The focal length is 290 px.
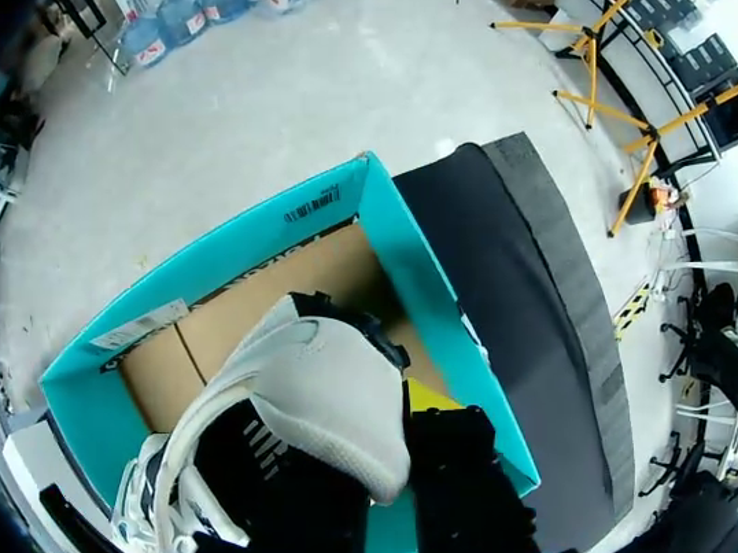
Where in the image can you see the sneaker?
[305, 398]

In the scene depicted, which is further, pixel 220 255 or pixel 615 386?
pixel 615 386

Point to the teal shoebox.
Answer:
[417,266]

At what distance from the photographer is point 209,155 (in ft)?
3.592

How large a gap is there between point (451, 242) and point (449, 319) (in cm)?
16.9

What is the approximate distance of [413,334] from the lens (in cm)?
30.9

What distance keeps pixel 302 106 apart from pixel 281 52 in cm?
45.8

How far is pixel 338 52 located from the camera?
3.878 ft

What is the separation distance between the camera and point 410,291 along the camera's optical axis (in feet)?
0.802

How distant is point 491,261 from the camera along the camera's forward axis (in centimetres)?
33.0

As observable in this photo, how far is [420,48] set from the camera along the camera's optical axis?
1.214m

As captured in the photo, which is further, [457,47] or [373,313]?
[457,47]

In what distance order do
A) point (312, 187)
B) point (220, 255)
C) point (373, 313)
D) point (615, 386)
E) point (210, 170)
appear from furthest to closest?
1. point (210, 170)
2. point (615, 386)
3. point (373, 313)
4. point (220, 255)
5. point (312, 187)

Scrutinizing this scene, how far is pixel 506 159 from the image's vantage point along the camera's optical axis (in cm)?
34.6

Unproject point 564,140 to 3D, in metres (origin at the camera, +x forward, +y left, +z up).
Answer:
(1.221, -1.089, 0.777)

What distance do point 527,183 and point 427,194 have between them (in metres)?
0.154

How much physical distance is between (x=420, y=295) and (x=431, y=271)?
0.178 feet

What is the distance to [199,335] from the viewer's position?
0.292 m

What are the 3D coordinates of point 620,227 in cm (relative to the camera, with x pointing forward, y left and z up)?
(120.9, -148.4, 29.6)
